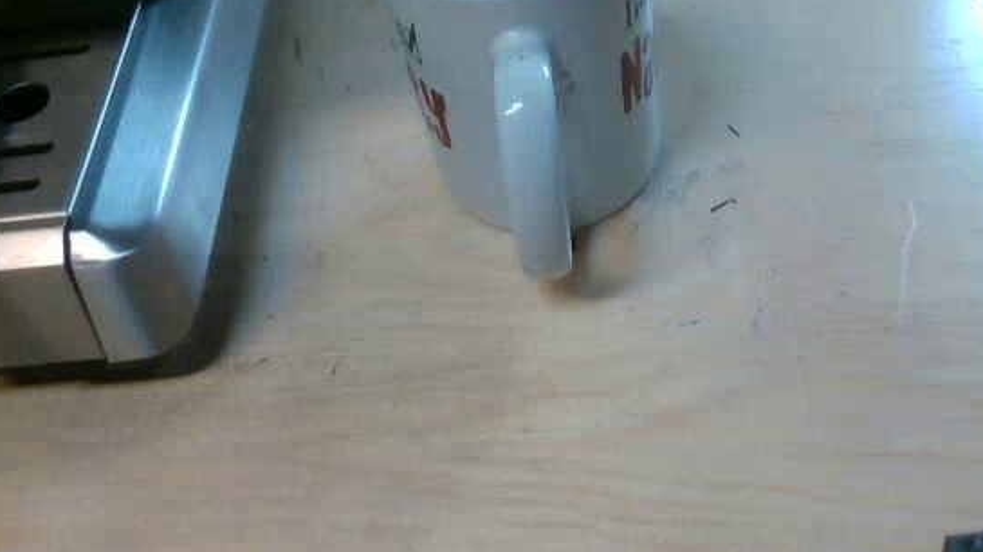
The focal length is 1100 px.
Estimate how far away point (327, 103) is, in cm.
42.7
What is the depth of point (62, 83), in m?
0.359
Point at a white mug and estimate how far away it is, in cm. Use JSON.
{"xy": [525, 73], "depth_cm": 30.0}
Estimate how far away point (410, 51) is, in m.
0.332
